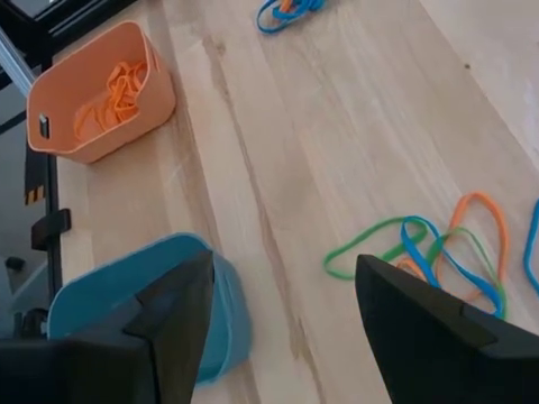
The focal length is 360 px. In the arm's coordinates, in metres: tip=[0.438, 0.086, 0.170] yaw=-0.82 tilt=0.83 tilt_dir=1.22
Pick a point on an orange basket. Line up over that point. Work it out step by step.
Orange basket: at (69, 89)
Going straight down, the gripper lands at: (376, 307)
Gap right in the picture ~ -0.301 m
Gap up in the picture ~ 0.246 m
Picture right, in the arm's axes = (cos(yaw), sin(yaw)) = (cos(-0.82), sin(-0.82)) = (0.682, -0.731)
Picture up, in the arm's axes = (-sin(yaw), cos(yaw)) = (0.731, 0.682)
Move = gap right * picture right + gap up * picture up = -0.301 * (0.682, -0.731) + 0.246 * (0.731, 0.682) = (-0.025, 0.388) m
Target = tip + move = (0.438, 0.086) + (-0.025, 0.388) = (0.413, 0.474) m
Distance to move = sqrt((-0.025)**2 + 0.388**2) = 0.389 m
Lined up to begin with (within 0.02 m)? 0.389 >= 0.02, so no
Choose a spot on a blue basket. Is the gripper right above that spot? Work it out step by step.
Blue basket: at (91, 295)
Going straight down, the gripper lands at: (376, 307)
Gap right in the picture ~ -0.222 m
Gap up in the picture ~ 0.013 m
Picture right, in the arm's axes = (cos(yaw), sin(yaw)) = (cos(-0.82), sin(-0.82)) = (0.682, -0.731)
Picture up, in the arm's axes = (-sin(yaw), cos(yaw)) = (0.731, 0.682)
Move = gap right * picture right + gap up * picture up = -0.222 * (0.682, -0.731) + 0.013 * (0.731, 0.682) = (-0.142, 0.171) m
Target = tip + move = (0.438, 0.086) + (-0.142, 0.171) = (0.296, 0.257) m
Distance to move = sqrt((-0.142)**2 + 0.171**2) = 0.222 m
Lined up (within 0.02 m)? 0.222 >= 0.02, so no
